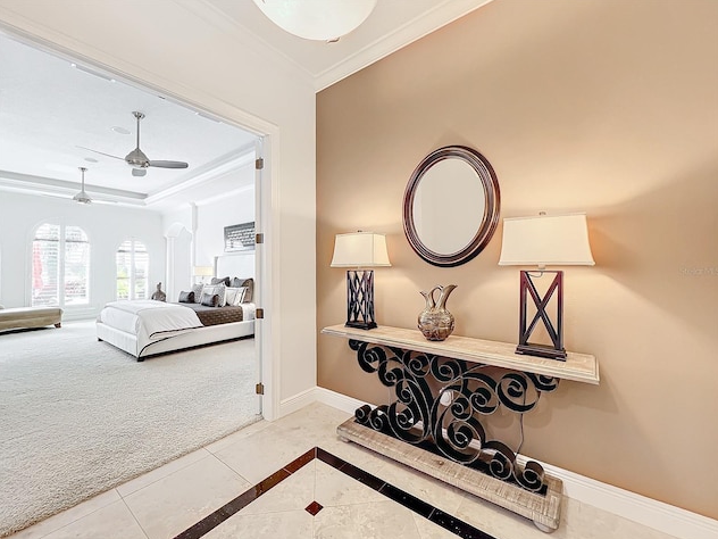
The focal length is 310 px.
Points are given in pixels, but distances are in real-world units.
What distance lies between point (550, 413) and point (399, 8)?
274cm

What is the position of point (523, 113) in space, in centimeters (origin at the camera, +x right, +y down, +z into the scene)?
(97, -93, 183)

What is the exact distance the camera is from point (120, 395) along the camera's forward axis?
10.0 ft

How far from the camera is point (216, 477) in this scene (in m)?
1.84

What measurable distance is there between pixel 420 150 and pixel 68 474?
3074 mm

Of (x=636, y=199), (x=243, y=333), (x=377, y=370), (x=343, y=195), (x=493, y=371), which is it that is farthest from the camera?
(x=243, y=333)

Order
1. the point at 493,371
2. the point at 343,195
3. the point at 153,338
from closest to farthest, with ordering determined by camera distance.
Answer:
the point at 493,371 → the point at 343,195 → the point at 153,338

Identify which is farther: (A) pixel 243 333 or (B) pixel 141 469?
(A) pixel 243 333

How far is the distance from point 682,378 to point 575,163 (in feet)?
3.77

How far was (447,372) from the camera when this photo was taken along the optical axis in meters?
1.97

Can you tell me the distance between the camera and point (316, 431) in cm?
234

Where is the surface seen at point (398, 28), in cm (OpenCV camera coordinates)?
(29, -177, 228)

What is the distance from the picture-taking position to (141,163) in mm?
3894

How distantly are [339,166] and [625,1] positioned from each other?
77.1 inches

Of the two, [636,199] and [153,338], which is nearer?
[636,199]

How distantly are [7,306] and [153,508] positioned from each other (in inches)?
329

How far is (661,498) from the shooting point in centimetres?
145

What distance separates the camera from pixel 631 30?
1530 mm

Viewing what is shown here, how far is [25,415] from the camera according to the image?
2.62 metres

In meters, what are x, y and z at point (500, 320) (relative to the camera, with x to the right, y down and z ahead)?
(0.87, 0.31, 1.90)

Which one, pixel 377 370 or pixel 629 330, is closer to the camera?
pixel 629 330

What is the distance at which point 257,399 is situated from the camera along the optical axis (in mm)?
2615

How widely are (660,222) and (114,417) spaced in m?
3.95
